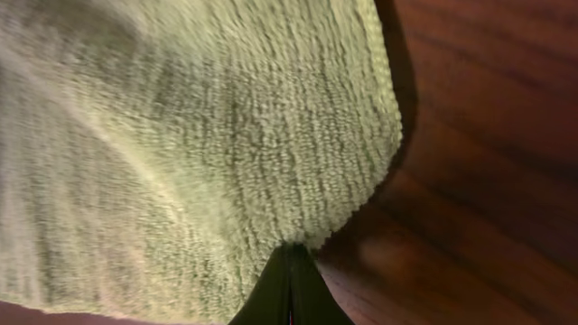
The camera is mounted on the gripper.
Less than 200 millimetres between the lens and the spot at 258,87?
yes
Could you estimate how far the spot at 362,166 is from the camera? A rough figure will do.
around 89 millimetres
What's the camera's distance to the spot at 220,201? A rough figure will do.
around 101 millimetres
what is distance of the spot at 511,175 to the camera
A rough figure will do.
around 77 millimetres
depth from camera for the spot at 175,191
A rough figure will do.
around 108 millimetres
